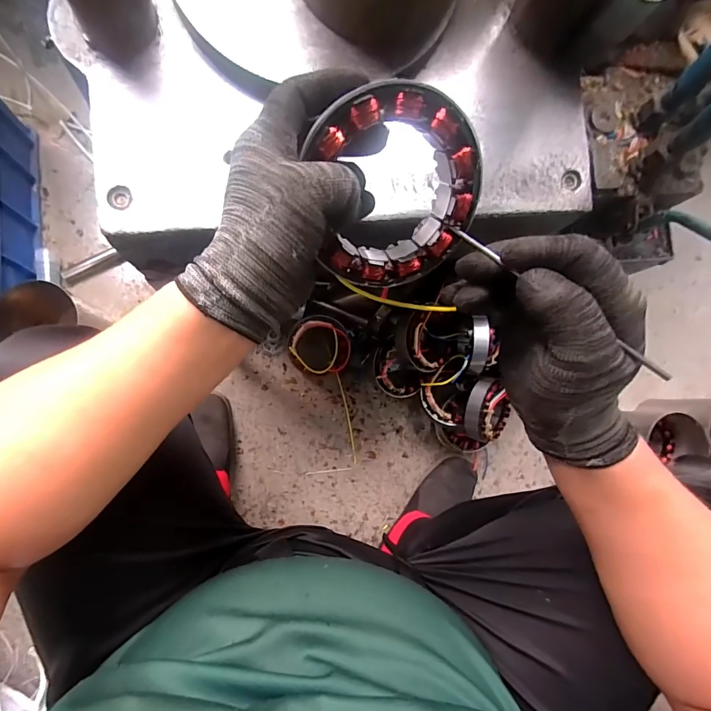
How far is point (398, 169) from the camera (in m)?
0.248
